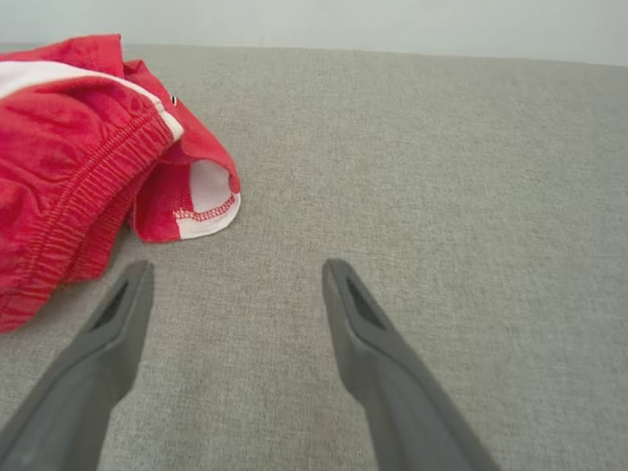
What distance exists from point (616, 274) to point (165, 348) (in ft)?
0.717

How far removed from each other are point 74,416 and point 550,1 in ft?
1.986

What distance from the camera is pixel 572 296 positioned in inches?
8.50

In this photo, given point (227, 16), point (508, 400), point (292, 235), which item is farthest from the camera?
point (227, 16)

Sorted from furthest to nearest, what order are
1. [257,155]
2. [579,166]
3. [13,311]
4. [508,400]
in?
[579,166], [257,155], [508,400], [13,311]

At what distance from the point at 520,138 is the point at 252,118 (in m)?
0.176

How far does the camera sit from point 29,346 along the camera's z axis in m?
0.170

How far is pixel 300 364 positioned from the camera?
18.0 cm

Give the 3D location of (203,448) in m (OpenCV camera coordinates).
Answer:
(-0.042, 0.081, 0.158)

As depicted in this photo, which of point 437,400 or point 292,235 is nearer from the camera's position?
point 437,400

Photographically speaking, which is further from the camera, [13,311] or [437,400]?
[13,311]

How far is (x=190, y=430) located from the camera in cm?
16.1

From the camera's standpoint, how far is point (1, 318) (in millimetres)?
151

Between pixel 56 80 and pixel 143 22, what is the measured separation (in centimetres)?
43.2

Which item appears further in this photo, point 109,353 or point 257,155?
point 257,155

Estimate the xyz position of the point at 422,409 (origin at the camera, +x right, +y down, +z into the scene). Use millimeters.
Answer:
(17, 27, 70)

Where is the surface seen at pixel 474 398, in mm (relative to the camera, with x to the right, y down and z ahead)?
(63, 65, 181)

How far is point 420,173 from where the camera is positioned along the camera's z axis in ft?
0.856

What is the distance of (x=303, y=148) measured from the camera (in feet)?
0.874

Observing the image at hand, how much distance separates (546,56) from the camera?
0.546m

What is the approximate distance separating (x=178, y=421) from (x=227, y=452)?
0.022m

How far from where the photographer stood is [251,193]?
0.236m

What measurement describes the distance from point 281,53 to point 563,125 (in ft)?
0.736
